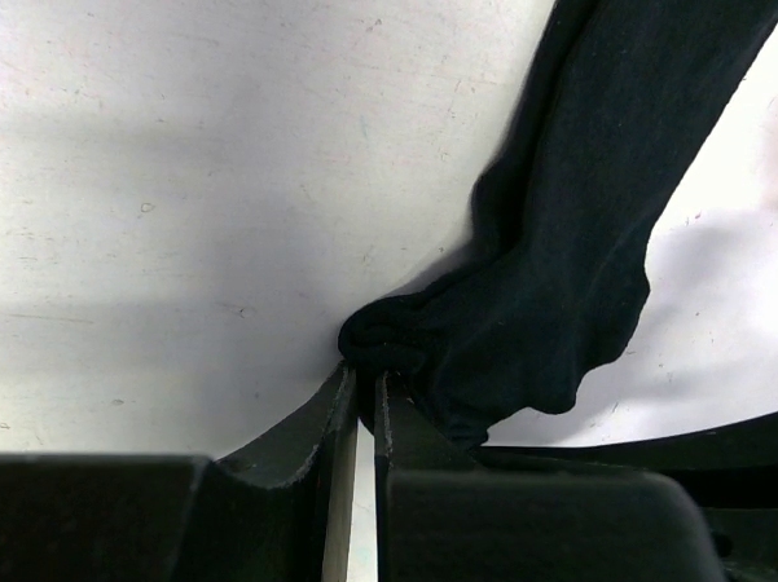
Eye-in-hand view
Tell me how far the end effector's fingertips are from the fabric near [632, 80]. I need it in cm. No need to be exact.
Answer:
12 centimeters.
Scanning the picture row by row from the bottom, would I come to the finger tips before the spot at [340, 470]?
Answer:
No.
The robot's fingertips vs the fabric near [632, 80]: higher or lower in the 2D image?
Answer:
Lower.
